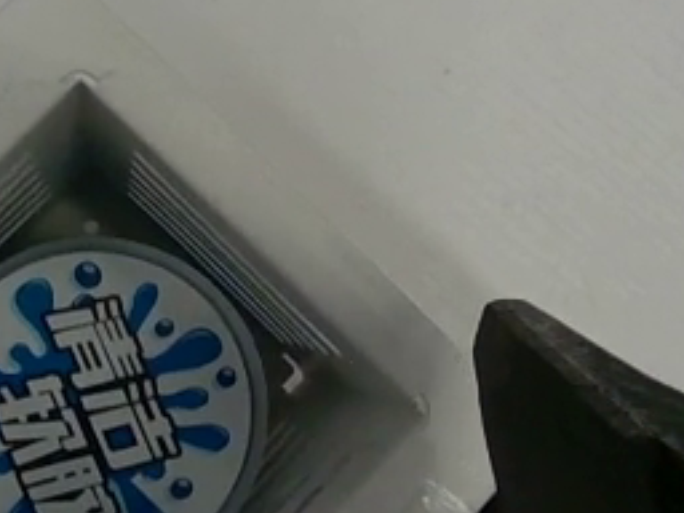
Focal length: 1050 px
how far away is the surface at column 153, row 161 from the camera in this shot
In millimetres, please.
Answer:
162
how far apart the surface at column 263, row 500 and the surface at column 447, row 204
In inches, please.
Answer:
5.3
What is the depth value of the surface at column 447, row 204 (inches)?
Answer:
12.0
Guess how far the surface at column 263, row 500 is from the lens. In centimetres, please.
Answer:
19.0
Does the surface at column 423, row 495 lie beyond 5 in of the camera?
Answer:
yep
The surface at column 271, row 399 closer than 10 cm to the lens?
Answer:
nope
